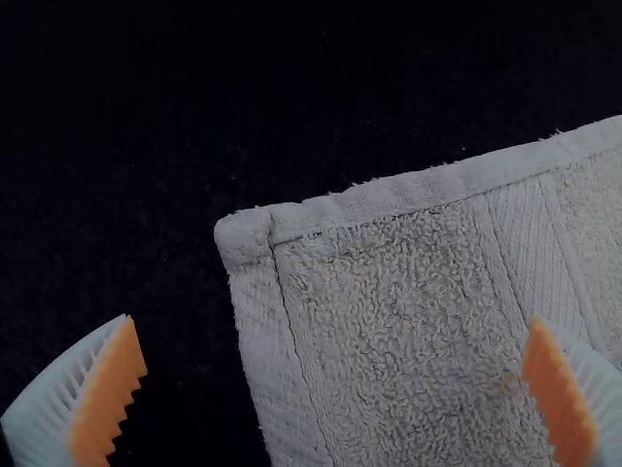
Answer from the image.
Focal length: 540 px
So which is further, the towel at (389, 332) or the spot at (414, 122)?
The spot at (414, 122)

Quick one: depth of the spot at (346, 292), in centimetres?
12.2 cm

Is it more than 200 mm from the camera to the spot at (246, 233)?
No

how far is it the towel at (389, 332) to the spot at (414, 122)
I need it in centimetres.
5.9 cm

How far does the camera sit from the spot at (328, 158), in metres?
0.136 m

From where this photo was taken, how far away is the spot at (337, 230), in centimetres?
12.8 cm

